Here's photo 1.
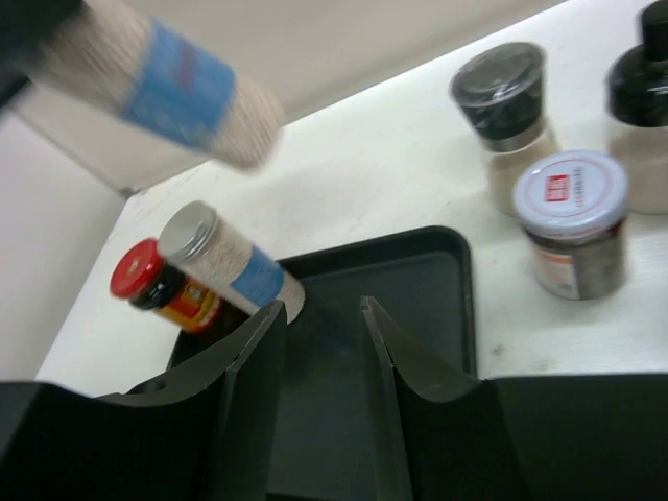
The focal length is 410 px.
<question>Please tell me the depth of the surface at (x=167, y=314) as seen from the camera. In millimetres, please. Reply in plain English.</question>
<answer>Approximately 408 mm.</answer>
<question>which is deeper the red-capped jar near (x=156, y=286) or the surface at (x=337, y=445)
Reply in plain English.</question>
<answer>the red-capped jar near (x=156, y=286)</answer>
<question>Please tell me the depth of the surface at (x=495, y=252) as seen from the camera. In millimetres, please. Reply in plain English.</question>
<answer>The surface at (x=495, y=252) sits about 355 mm away.</answer>
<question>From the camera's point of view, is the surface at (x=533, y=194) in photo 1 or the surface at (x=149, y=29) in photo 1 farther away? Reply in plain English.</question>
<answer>The surface at (x=533, y=194) in photo 1 is farther.</answer>
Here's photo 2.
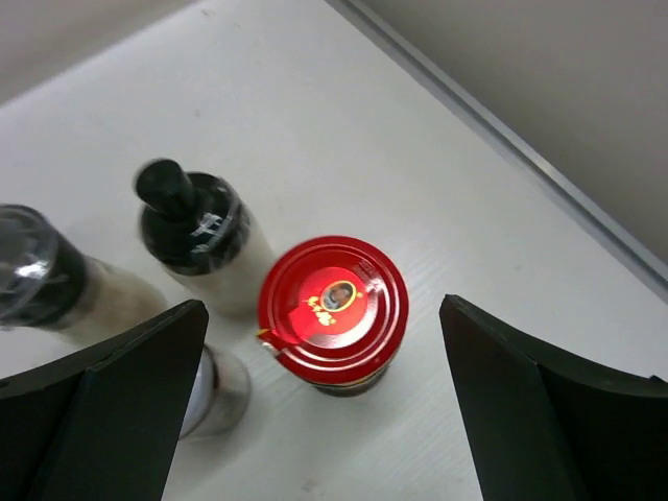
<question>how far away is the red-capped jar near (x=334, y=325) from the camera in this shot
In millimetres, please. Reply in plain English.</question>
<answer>About 173 mm from the camera.</answer>
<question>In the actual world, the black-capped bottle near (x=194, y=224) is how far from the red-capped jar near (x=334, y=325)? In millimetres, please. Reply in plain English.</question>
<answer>Roughly 98 mm.</answer>
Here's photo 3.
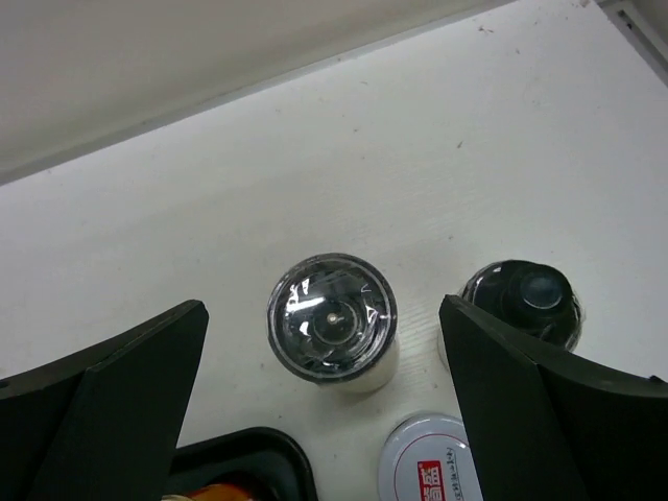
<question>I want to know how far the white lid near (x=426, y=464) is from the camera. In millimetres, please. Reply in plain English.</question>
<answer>It's about 197 mm away.</answer>
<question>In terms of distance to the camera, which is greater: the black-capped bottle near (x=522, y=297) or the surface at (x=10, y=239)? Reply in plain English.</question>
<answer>The surface at (x=10, y=239) is farther.</answer>
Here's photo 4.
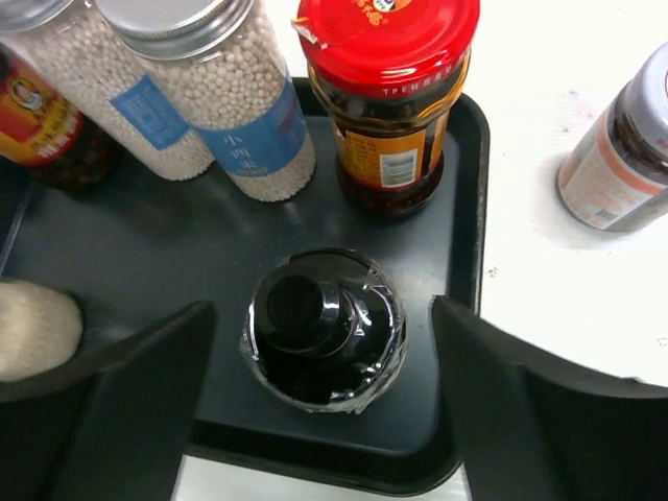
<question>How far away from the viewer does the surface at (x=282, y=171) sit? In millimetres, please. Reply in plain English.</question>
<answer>About 244 mm.</answer>
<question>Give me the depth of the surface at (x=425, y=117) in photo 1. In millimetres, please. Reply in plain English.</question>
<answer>Somewhere near 505 mm.</answer>
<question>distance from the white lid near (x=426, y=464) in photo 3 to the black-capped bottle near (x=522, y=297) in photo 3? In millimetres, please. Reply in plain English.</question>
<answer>Somewhere around 93 mm.</answer>
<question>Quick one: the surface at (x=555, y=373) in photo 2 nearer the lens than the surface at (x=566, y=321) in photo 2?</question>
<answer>Yes</answer>
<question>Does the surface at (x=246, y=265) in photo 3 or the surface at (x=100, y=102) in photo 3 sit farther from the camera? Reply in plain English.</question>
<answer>The surface at (x=100, y=102) in photo 3 is deeper.</answer>
